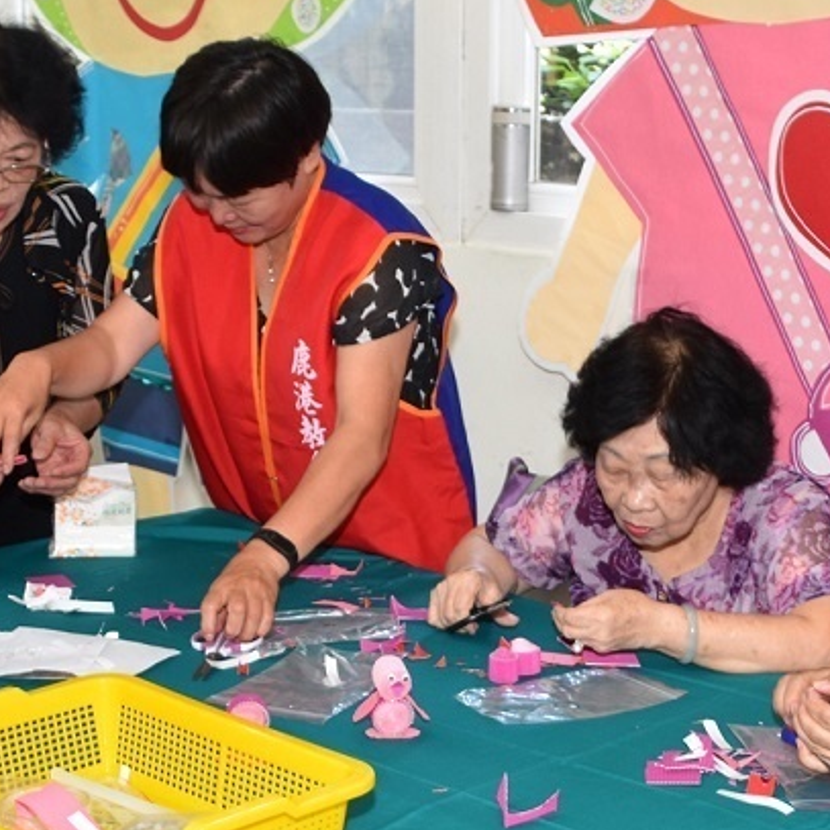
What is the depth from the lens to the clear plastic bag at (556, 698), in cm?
220.9
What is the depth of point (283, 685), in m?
2.23
